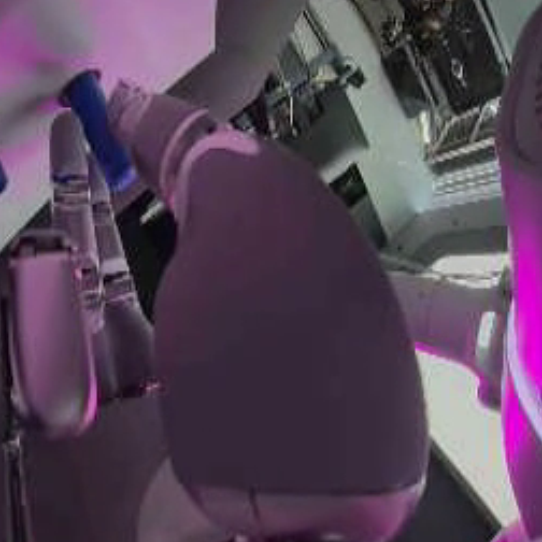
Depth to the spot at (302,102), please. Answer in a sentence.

The spot at (302,102) sits 1.474 meters from the camera.

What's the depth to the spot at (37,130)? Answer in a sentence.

Along the camera's viewing axis, the spot at (37,130) is 0.097 meters out.

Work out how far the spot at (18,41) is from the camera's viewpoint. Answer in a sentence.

The spot at (18,41) appears at a camera distance of 0.051 meters.

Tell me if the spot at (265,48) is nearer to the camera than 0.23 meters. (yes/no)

No.

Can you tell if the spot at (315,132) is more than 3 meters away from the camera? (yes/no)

No.

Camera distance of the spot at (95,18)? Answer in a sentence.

The z-distance from the camera to the spot at (95,18) is 0.075 meters.

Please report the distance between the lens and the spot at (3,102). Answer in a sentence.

The depth of the spot at (3,102) is 0.064 meters.

